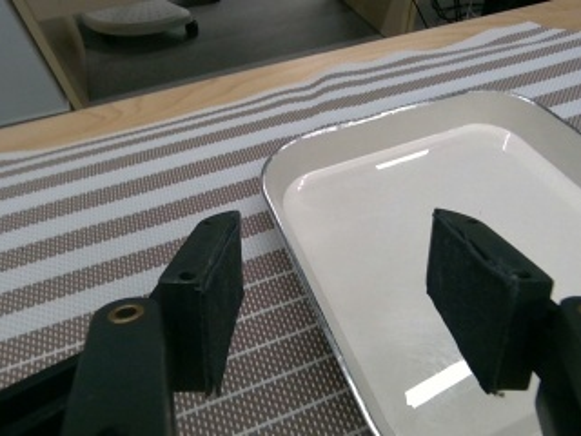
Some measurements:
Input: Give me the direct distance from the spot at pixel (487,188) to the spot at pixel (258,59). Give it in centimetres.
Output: 142.8
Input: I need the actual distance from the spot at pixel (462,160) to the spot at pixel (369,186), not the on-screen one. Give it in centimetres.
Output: 5.2
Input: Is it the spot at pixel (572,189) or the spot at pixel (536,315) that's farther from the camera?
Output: spot at pixel (572,189)
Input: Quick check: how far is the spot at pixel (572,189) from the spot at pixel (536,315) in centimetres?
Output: 15.1
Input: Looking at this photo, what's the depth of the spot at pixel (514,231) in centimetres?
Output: 16.8
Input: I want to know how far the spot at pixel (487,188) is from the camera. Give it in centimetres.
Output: 18.5
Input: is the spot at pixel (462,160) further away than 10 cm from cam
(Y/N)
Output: Y.
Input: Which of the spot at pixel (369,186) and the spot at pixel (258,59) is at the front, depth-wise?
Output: spot at pixel (369,186)
